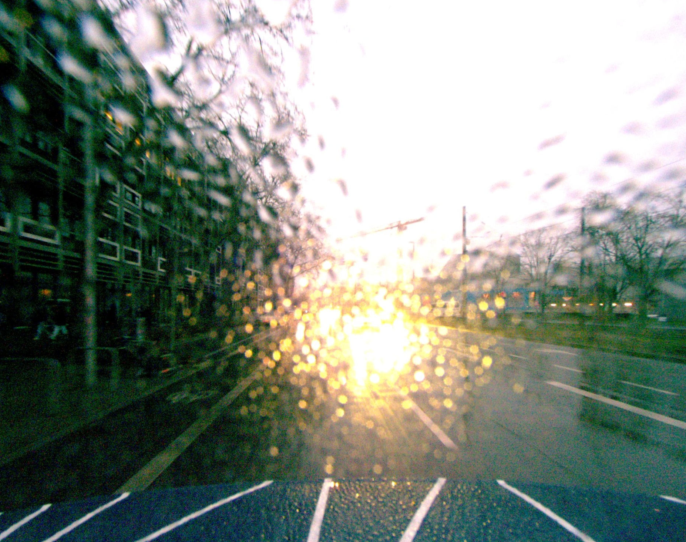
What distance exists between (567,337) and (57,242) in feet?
83.1

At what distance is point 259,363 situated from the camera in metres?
10.4

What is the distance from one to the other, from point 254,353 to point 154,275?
17.4m

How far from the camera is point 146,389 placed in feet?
22.9

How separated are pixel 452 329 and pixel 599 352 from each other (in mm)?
12778

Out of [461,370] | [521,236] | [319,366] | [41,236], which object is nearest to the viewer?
[461,370]

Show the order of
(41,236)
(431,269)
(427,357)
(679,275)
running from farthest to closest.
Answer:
(679,275) → (431,269) → (41,236) → (427,357)

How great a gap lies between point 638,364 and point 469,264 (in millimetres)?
14992

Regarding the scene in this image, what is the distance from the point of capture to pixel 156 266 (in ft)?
85.8

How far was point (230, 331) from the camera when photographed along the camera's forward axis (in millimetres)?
22584

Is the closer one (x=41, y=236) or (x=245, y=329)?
(x=41, y=236)

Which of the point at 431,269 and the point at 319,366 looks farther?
the point at 431,269

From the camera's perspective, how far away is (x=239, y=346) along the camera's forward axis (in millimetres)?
15832

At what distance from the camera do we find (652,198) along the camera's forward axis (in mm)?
59279

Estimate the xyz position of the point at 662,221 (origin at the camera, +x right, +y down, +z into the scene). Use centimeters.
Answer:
(4381, -645, 4946)

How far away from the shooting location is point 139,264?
2327 centimetres

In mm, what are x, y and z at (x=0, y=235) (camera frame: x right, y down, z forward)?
(-14816, -1534, 14214)

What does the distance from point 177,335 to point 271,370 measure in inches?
407

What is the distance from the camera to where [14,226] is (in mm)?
13706

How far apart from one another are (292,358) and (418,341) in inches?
289

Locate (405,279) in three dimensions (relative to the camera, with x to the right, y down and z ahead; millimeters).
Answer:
(8098, 1308, 44934)

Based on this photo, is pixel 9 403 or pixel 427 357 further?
pixel 427 357

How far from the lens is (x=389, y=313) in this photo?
120ft
